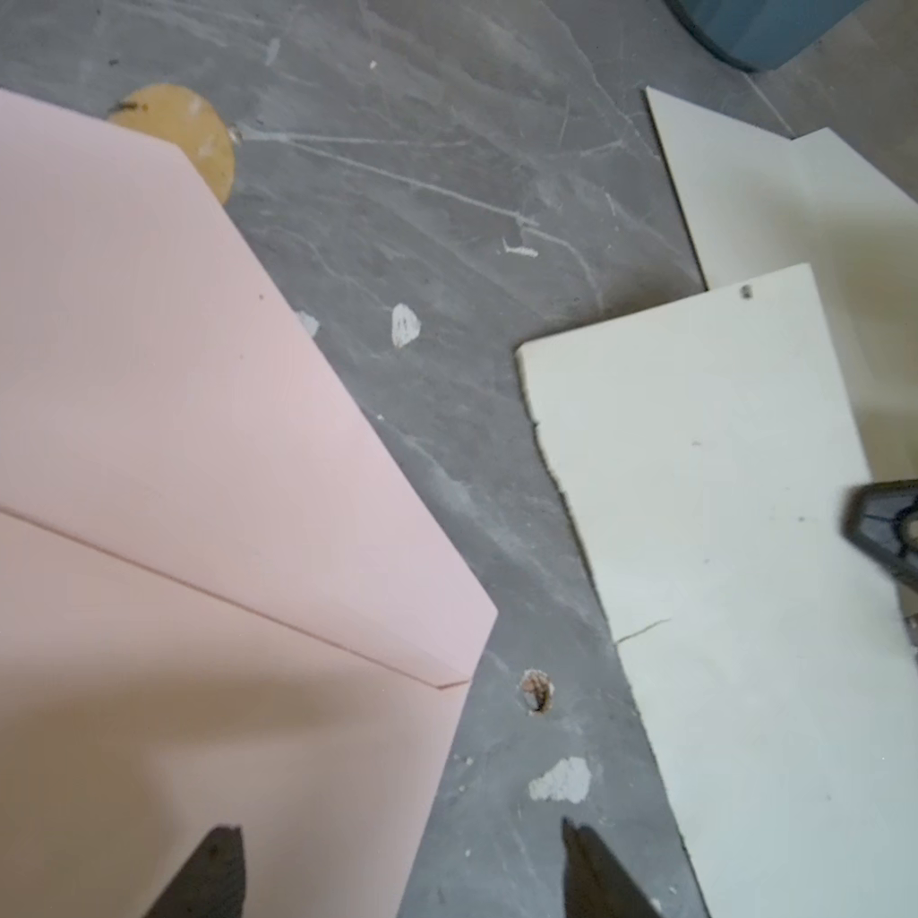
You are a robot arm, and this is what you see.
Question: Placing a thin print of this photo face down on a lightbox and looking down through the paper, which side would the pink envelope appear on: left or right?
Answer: right

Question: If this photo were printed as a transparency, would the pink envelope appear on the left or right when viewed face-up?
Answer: left

